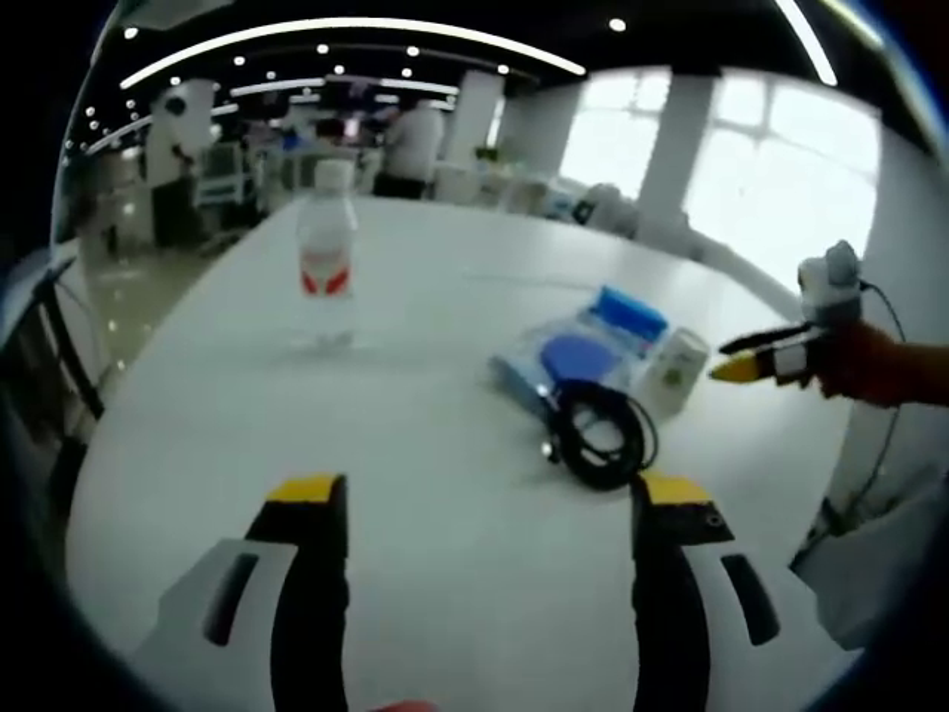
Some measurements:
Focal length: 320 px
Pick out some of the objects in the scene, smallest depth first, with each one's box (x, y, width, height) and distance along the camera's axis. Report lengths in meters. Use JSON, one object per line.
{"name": "clear plastic bottle", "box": [298, 160, 59, 186], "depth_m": 0.213}
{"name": "coiled black cable", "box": [538, 380, 120, 111], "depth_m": 0.280}
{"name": "white cup", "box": [642, 328, 68, 86], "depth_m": 0.298}

